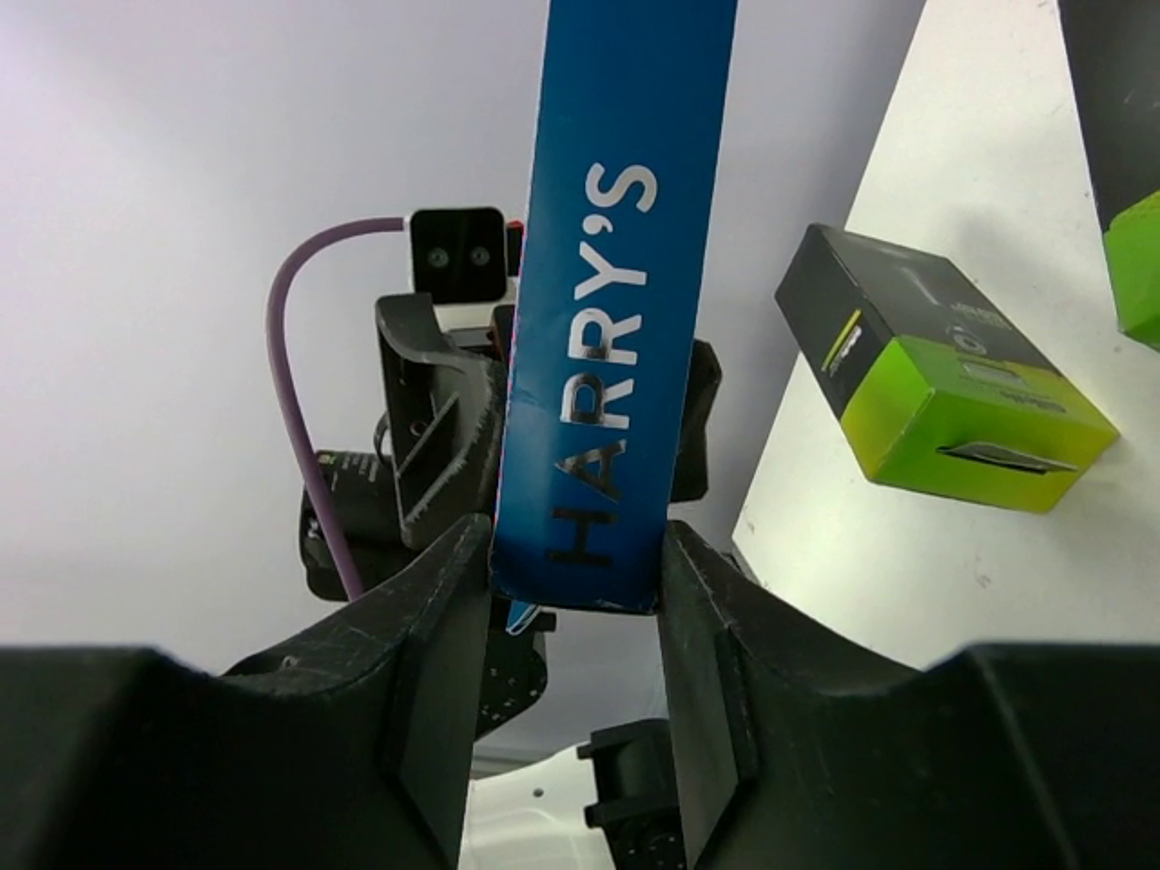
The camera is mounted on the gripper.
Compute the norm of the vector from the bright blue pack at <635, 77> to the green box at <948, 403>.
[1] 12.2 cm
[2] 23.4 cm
[2]
